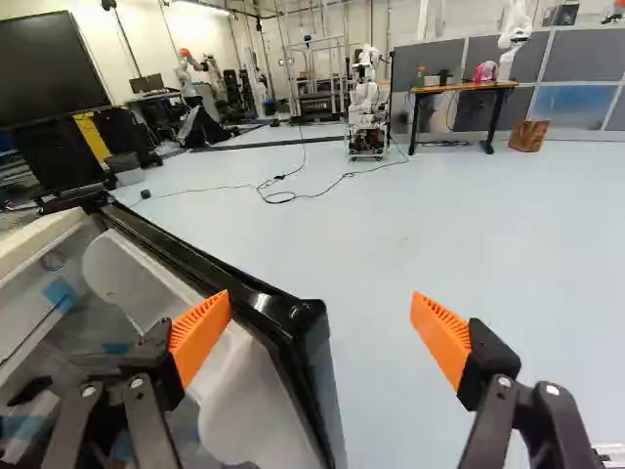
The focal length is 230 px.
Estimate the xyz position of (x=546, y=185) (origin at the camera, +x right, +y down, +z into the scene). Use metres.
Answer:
(1.966, -0.528, 2.008)

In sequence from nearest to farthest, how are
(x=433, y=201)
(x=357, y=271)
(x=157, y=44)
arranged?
1. (x=357, y=271)
2. (x=433, y=201)
3. (x=157, y=44)

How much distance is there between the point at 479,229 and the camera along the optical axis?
62.47 inches

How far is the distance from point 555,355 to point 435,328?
1.16 m

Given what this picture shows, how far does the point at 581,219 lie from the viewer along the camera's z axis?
1561mm

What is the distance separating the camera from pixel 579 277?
3.820 ft

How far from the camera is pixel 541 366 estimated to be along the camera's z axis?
84.1 cm

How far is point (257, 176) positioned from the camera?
9.676ft

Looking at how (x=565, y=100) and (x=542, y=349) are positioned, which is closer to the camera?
(x=542, y=349)

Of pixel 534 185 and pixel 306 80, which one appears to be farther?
pixel 306 80

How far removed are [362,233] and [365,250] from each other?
0.699ft

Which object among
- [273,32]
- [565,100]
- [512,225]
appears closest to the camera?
[512,225]

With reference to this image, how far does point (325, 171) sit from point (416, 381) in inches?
97.03

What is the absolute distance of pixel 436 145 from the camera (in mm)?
3322

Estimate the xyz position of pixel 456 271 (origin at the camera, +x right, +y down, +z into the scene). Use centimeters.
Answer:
(73.9, 14.4, 128.3)

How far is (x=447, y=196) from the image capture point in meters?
2.00

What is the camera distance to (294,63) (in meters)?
6.85

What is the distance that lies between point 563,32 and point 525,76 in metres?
0.50

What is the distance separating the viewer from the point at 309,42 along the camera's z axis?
623.6 cm

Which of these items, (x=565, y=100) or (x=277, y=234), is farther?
(x=565, y=100)

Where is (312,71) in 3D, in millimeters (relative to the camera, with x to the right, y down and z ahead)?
(-265, -4843, 6457)

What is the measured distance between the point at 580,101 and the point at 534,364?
144.03 inches

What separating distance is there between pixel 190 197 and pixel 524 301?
294.0 centimetres
